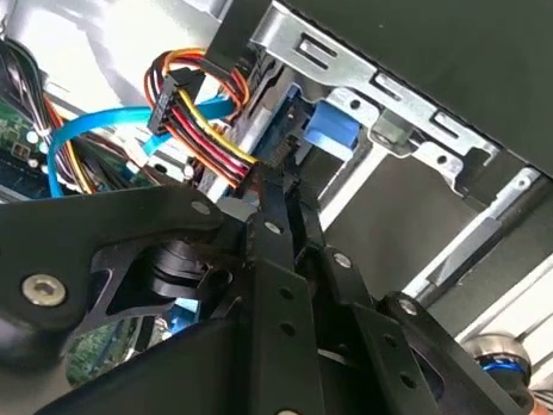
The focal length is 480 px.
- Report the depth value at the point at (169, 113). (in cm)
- Roughly 15.2 centimetres.
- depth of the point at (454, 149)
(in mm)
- Approximately 149 millimetres.
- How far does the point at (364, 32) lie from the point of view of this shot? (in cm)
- 12.5 centimetres.
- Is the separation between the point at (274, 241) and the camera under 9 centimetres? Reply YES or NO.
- NO.
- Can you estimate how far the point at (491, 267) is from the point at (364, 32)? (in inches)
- I get 3.6 inches.
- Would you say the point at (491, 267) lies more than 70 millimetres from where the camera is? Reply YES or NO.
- YES.
